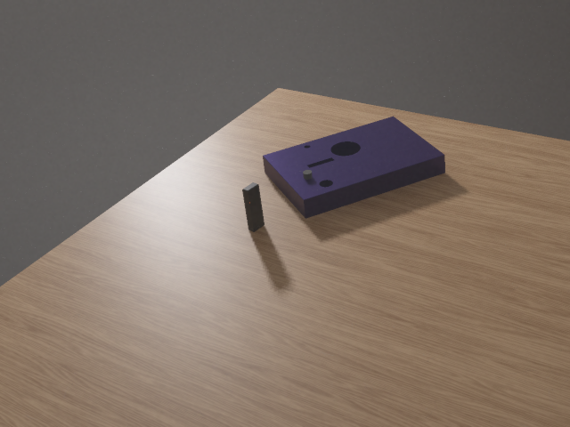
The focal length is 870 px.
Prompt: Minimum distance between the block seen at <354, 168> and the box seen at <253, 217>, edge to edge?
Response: 50 mm

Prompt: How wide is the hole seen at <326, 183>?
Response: 18 mm

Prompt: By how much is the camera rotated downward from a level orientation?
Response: 32°

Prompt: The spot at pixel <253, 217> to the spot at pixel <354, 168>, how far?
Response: 157 mm

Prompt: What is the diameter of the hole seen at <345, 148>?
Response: 41 mm

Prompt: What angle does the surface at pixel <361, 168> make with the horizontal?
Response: 0°

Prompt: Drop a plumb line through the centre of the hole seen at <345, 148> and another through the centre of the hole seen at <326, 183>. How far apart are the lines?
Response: 93 mm

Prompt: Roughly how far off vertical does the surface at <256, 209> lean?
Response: 0°

